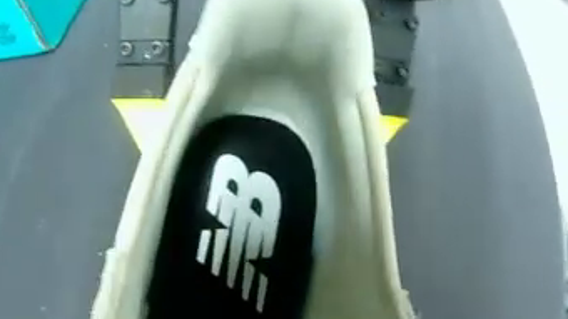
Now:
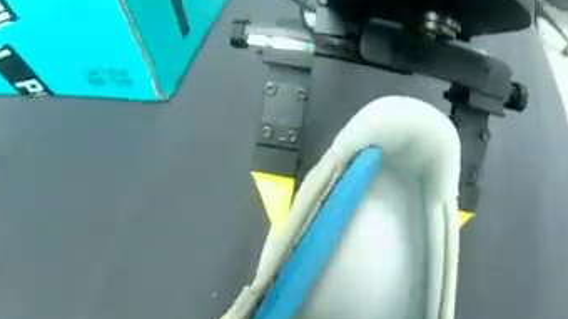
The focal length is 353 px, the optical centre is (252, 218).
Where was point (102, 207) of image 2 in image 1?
out of view
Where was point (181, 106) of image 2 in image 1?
[66, 53]
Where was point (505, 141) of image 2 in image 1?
[442, 53]
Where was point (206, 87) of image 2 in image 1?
[95, 29]
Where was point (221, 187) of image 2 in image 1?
[110, 132]
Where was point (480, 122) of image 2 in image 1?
[403, 9]
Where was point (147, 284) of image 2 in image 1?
[40, 254]
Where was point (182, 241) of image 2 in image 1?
[71, 198]
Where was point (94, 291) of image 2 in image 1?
out of view
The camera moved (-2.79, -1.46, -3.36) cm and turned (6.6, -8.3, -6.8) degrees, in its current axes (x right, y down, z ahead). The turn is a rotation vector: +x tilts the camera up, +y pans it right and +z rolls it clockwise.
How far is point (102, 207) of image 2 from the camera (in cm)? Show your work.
Same point in image 1: out of view, so can't triangulate
Depth by eye ≈ 24.0 cm
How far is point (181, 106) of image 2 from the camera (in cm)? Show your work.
Same point in image 1: (66, 53)
Lens distortion: too large to triangulate
Depth by eye ≈ 27.0 cm
